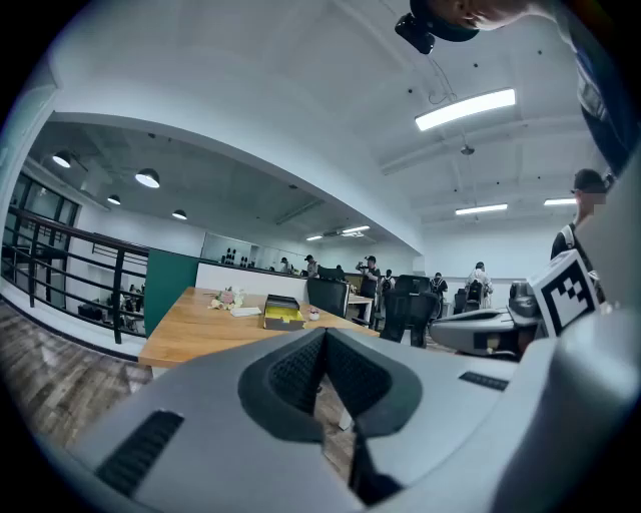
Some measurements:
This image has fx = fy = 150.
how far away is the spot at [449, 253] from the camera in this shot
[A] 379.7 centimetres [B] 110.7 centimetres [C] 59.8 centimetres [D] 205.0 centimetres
A
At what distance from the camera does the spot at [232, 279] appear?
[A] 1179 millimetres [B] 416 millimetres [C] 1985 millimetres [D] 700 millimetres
A
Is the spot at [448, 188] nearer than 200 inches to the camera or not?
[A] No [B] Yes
B
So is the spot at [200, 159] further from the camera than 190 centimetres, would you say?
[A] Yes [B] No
A
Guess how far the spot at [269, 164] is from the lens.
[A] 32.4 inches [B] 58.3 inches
B
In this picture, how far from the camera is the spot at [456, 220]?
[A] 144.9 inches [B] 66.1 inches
A
